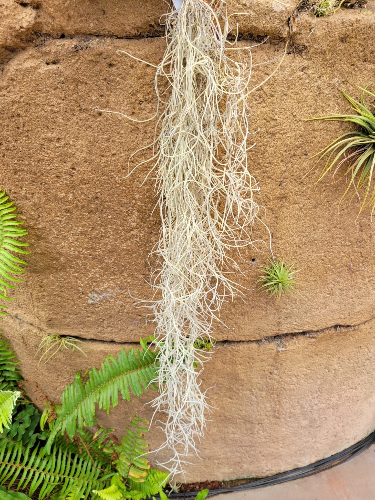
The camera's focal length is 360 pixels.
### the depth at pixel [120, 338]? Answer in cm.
63.0 centimetres

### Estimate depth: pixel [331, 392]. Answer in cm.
70.9 centimetres

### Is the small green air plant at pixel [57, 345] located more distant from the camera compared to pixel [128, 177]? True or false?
true

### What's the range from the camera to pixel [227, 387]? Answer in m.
0.667 metres

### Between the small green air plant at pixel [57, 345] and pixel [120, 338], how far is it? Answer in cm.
12.2 centimetres

